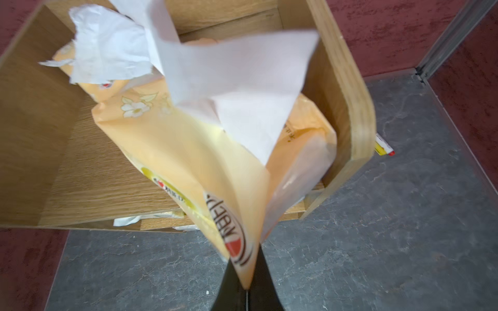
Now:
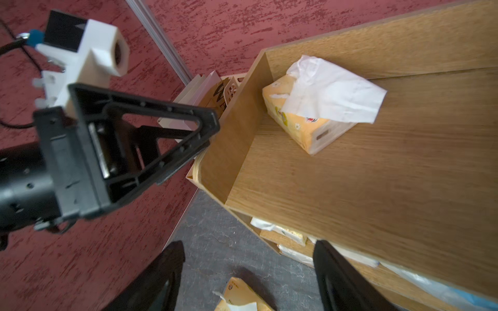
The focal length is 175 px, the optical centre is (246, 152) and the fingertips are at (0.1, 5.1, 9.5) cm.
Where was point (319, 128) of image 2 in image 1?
[118, 93]
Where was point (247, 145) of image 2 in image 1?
[60, 138]
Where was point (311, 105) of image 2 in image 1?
[102, 67]
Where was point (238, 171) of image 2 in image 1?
[55, 175]
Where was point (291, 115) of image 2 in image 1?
[85, 85]
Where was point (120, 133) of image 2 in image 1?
out of view
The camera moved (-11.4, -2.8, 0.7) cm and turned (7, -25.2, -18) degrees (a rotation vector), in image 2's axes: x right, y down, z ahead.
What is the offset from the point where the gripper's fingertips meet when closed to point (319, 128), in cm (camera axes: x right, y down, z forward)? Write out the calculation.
In image 1: (118, 93)
Lens distortion: small
Corrected for the turn = (118, 93) rotated by (-7, 25.2, 18) degrees = (229, 105)
Parallax in x = 229 - 319 = -90 px
Pixels from centre = 229 - 246 = -17 px
Depth = (focal length * move right - pixels from centre * move ahead) / parallax = (175 * (-11.4) - (-17) * 0.7) / (-90) = (-1995 - (-11.9)) / (-90) = -1983.1 / (-90) = 22.0 cm
Right of the camera ~ 9.3 cm
Down from the camera ~ -2.9 cm
Offset = (right, down, depth) - fingertips = (9.3, -2.9, 22.0) - (0.1, 5.1, 9.5) = (9.2, -8.0, 12.5) cm
Is that point where the fingertips would close? no
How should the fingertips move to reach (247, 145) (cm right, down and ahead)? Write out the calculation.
In image 1: (60, 138)
Lens distortion: small
Corrected for the turn = (60, 138) rotated by (-7, 25.2, 18) degrees = (184, 129)
Parallax in x = 184 - 247 = -63 px
Pixels from centre = 184 - 246 = -62 px
Depth = (focal length * move right - pixels from centre * move ahead) / parallax = (175 * (-11.4) - (-62) * 0.7) / (-63) = (-1995 - (-43.4)) / (-63) = -1951.6 / (-63) = 31.0 cm
Right of the camera = (x - centre x) * depth / focal length = (247 - 246) * 31.0 / 175 = 0.2 cm
Down from the camera = (y - centre y) * depth / focal length = (145 - 152) * 31.0 / 175 = -1.2 cm
Offset = (right, down, depth) - fingertips = (0.2, -1.2, 31.0) - (0.1, 5.1, 9.5) = (0.1, -6.3, 21.5) cm
Is that point where the fingertips would close? no
